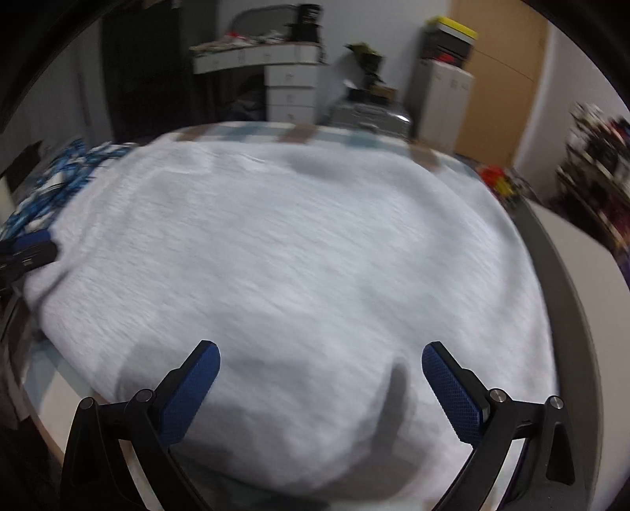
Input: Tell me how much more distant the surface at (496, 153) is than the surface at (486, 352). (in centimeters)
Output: 138.7 centimetres
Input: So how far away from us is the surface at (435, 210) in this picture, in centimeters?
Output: 19.4 centimetres
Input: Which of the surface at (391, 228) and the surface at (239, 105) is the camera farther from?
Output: the surface at (239, 105)
